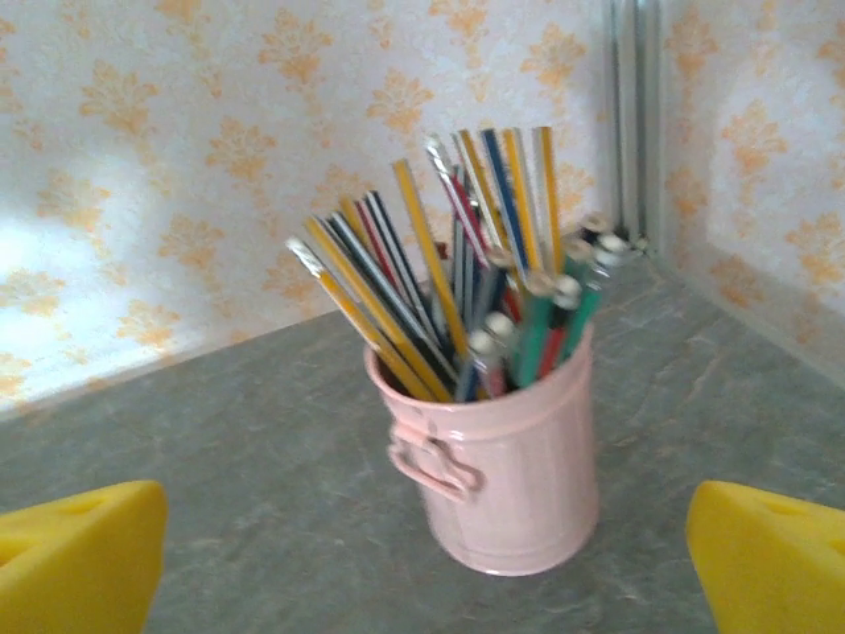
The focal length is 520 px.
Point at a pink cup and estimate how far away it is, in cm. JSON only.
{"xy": [503, 468], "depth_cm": 20.1}
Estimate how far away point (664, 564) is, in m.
0.24
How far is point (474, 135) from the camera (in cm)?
47.4
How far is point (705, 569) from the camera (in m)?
0.09
